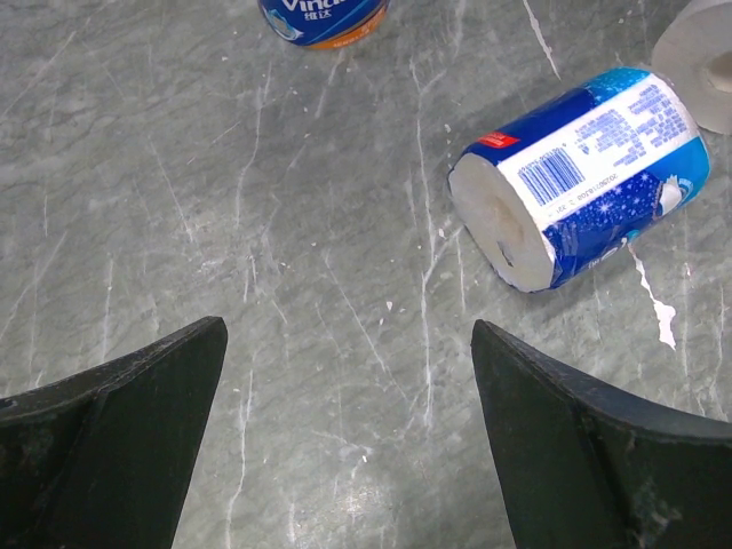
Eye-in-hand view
**Question:** Need depth of the spot at (x=597, y=463) from the camera. I need it in millimeters.
**Answer:** approximately 77 millimeters

**Question:** depth of the spot at (x=178, y=299)
I need it in millimeters.
**Answer:** approximately 326 millimeters

**Question:** Report the depth value at the spot at (x=375, y=321). I need it in millimeters.
**Answer:** approximately 331 millimeters

**Question:** Is the spot at (x=109, y=400) at a shallower depth than the spot at (x=516, y=26)? (Y/N)
**Answer:** Y

**Question:** Depth reading at the spot at (x=18, y=219)? I need it in millimeters.
**Answer:** approximately 326 millimeters

